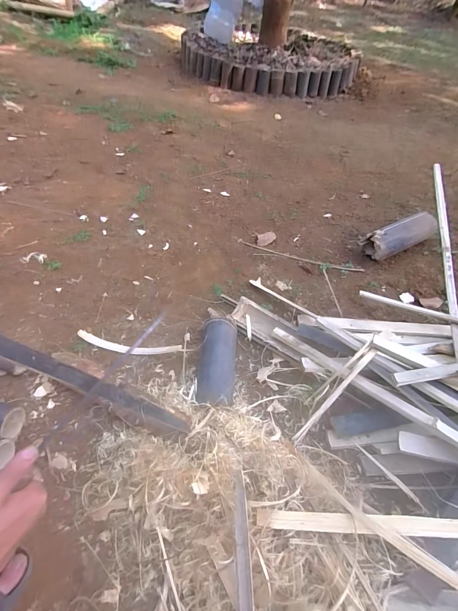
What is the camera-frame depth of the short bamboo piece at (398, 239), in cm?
119.4
